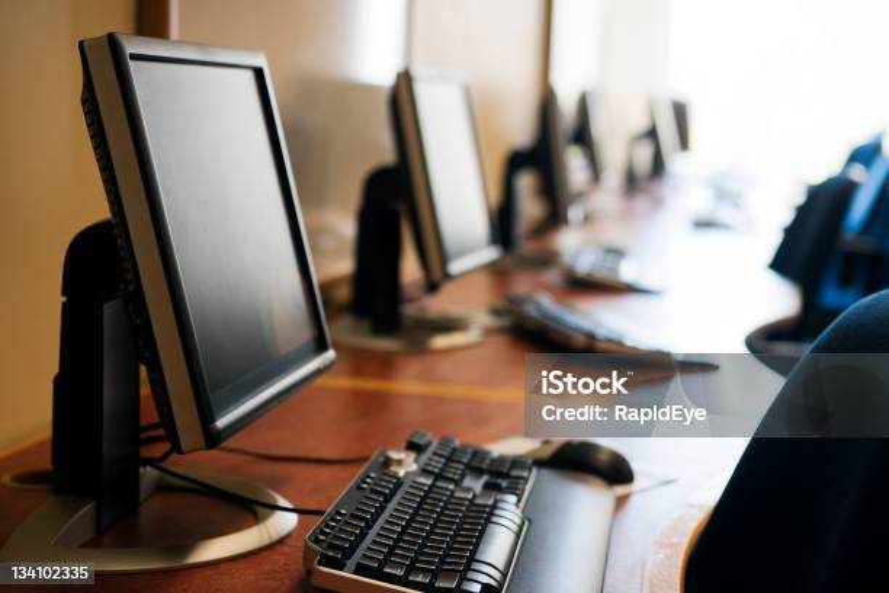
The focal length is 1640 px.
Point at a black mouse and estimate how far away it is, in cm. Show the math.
Pixel: (591, 461)
Edges: (541, 460), (632, 471)
Span in pixels = √((632 − 541)² + (471 − 460)²) = 92 px
True span ≈ 10.0 cm
Distance = focal length × true span / span in pixels = 1640 × 10.0 / 92 = 178.3 cm
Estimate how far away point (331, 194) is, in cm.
259.0
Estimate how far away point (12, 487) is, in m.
1.63
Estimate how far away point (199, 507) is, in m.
1.62
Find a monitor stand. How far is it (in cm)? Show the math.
Pixel: (385, 284)
Edges: (365, 182), (410, 349)
Span in pixels = √((410 − 365)² + (349 − 182)²) = 173 px
True span ≈ 25.1 cm
Distance = focal length × true span / span in pixels = 1640 × 25.1 / 173 = 237.9 cm
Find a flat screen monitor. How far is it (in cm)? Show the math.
Pixel: (205, 228)
Edges: (161, 42), (249, 420)
Span in pixels = √((249 − 161)² + (420 − 42)²) = 388 px
True span ≈ 35.9 cm
Distance = focal length × true span / span in pixels = 1640 × 35.9 / 388 = 151.7 cm
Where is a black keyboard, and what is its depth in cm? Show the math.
Pixel: (573, 327)
Edges: (507, 303), (670, 359)
Span in pixels = √((670 − 507)² + (359 − 303)²) = 172 px
True span ≈ 25.0 cm
Distance = focal length × true span / span in pixels = 1640 × 25.0 / 172 = 238.4 cm
